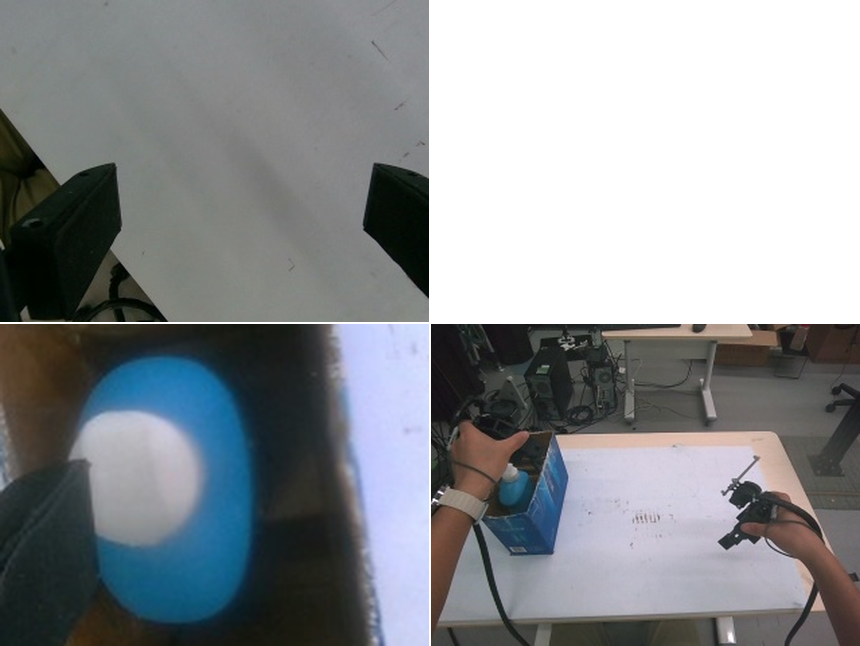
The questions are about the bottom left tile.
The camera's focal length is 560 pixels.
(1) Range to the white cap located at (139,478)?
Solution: 130 mm
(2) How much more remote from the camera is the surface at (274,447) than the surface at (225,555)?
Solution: 157 mm
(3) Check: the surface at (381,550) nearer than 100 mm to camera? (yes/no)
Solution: no
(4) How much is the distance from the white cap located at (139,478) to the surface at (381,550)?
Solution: 226 mm
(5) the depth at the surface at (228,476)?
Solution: 157 mm
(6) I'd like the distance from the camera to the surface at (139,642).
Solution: 240 mm
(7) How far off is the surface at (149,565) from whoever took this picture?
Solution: 158 mm
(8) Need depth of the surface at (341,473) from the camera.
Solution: 157 mm
